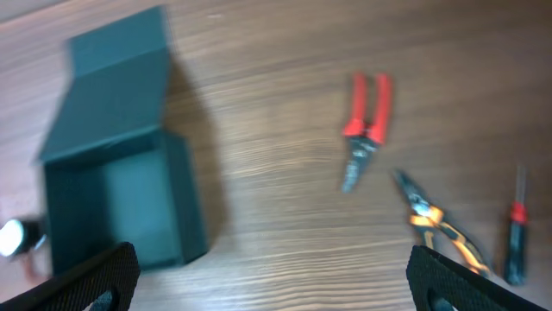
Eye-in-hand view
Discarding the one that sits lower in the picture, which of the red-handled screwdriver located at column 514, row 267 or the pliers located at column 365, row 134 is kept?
The pliers
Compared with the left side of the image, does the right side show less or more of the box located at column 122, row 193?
Less
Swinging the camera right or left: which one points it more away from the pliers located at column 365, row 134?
Left
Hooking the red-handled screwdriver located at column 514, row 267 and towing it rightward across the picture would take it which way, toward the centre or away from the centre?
Away from the centre
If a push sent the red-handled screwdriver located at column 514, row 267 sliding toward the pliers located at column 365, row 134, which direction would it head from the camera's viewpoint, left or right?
Left
